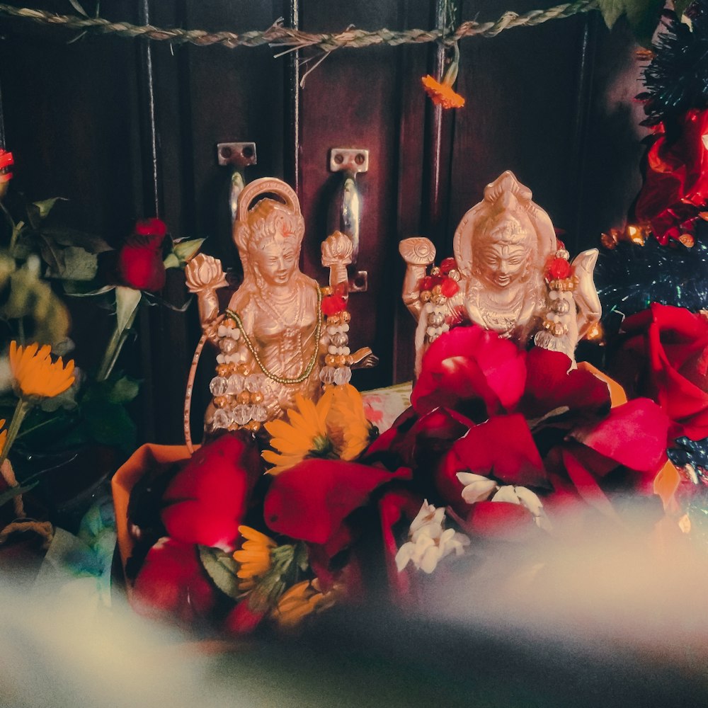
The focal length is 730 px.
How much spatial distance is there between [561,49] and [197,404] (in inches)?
16.0

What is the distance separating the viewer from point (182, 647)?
1.57 ft

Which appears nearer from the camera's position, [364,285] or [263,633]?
[263,633]

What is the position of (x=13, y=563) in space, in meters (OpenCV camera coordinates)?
(-0.24, 0.14, 0.50)

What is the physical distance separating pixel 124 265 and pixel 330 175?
0.56ft

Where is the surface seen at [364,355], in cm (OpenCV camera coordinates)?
(1, 0, 57)

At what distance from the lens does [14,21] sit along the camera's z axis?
47cm

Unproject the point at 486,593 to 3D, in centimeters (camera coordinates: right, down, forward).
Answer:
(9, 16, 50)

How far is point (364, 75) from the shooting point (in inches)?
21.8

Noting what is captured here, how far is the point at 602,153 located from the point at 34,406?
0.49m

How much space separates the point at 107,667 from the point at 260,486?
15 centimetres

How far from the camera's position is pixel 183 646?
479 millimetres

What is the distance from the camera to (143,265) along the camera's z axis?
0.50 metres

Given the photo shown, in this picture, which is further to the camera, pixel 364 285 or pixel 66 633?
pixel 364 285

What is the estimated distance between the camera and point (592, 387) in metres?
0.53

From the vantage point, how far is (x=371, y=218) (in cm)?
58

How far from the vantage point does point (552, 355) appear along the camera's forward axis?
0.55 metres

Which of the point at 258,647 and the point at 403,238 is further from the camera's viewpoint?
the point at 403,238

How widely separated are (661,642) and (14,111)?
1.86 ft

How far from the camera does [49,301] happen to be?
508 millimetres

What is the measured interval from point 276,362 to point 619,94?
0.36 meters
